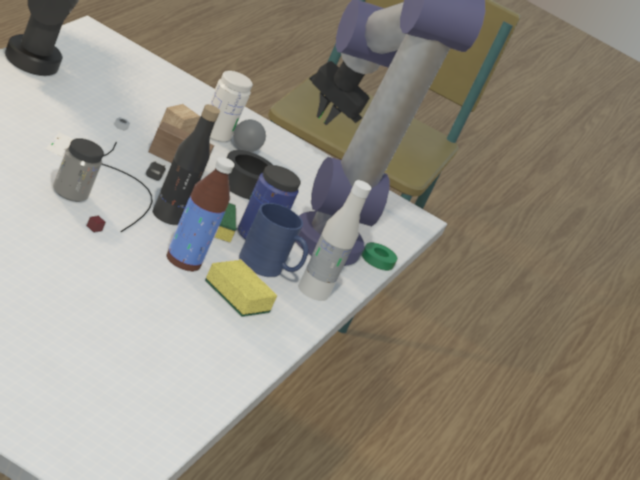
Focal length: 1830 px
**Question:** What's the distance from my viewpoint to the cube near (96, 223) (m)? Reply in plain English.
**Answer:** The estimated depth of the cube near (96, 223) from the camera is 3.16 metres.

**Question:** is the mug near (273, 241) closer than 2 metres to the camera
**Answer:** no

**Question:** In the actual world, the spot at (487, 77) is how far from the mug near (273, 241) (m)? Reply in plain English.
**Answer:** The actual distance between the spot at (487, 77) and the mug near (273, 241) is close to 1.68 metres.

